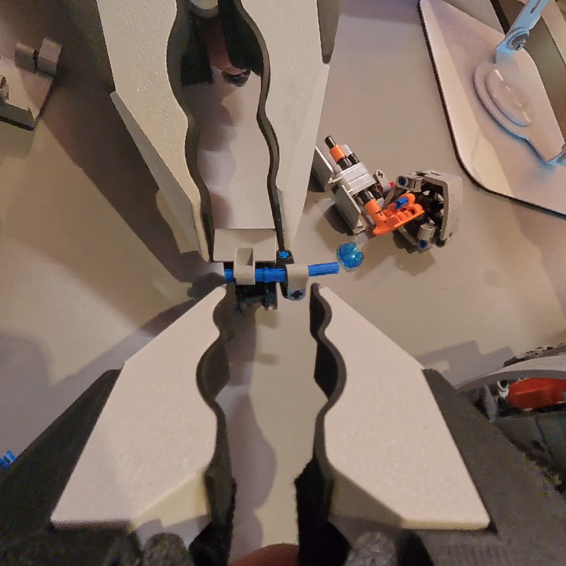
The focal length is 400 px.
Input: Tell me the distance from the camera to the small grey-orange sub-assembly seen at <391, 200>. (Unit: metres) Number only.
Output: 0.264
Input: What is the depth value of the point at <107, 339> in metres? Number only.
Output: 0.162
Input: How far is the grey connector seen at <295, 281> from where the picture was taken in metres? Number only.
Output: 0.154
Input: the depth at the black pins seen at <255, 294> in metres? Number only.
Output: 0.167
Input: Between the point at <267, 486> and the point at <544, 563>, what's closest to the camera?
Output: point at <544, 563>
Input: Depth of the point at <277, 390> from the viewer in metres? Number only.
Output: 0.186
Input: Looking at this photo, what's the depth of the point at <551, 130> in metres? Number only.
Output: 0.435
